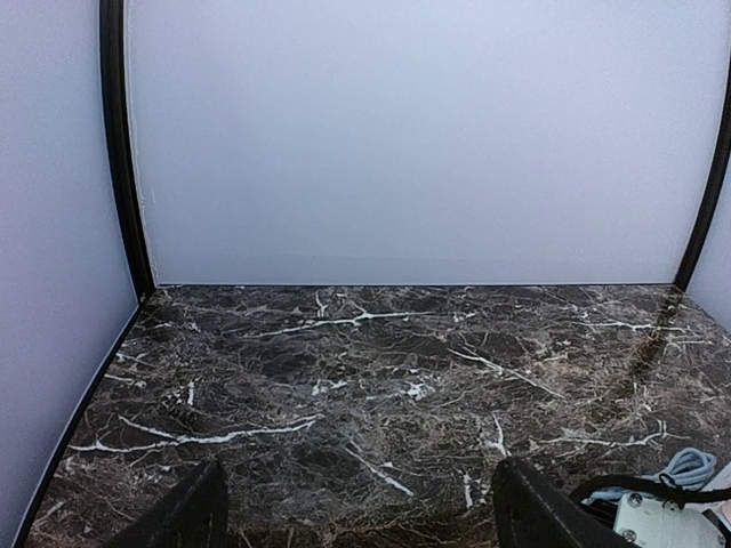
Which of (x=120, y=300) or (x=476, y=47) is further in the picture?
(x=120, y=300)

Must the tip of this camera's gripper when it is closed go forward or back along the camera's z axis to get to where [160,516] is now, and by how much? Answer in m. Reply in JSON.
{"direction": "back", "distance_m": 0.032}

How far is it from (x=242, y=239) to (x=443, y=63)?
42.5 centimetres

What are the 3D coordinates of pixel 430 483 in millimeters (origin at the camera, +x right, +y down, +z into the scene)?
(71, 199, 334)

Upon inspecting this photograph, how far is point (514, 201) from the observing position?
2.074 ft

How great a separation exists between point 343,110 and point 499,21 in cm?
28.6

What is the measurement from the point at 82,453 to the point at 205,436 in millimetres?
144

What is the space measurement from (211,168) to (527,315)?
0.554 m

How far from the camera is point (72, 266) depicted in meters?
0.433

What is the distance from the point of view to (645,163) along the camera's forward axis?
1.993 feet

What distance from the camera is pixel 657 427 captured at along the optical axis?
369mm

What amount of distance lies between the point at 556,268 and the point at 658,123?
37.1 centimetres

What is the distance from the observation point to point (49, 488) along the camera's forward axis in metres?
0.270

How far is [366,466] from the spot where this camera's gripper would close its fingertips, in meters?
0.290

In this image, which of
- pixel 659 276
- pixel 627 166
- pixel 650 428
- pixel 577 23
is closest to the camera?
pixel 650 428

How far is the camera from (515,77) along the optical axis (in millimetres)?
531

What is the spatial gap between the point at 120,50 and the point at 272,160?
306 millimetres

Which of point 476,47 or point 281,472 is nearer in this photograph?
point 281,472

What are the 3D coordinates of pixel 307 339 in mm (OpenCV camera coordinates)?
(-65, 87, 523)

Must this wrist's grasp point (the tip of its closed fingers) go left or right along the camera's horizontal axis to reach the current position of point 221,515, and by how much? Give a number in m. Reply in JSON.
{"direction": "left", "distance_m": 0.037}

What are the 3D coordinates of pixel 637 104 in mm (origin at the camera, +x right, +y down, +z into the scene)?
(526, -318, 550)

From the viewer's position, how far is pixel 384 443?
1.237 ft

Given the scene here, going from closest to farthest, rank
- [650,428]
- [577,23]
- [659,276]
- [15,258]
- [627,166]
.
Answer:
1. [15,258]
2. [650,428]
3. [577,23]
4. [627,166]
5. [659,276]

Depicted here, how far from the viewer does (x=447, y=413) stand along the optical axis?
0.414 meters

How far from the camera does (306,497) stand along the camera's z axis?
31.6 cm

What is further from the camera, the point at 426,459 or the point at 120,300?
the point at 120,300

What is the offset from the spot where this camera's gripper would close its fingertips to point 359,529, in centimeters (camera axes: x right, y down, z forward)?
(0.0, 16.5, 19.8)
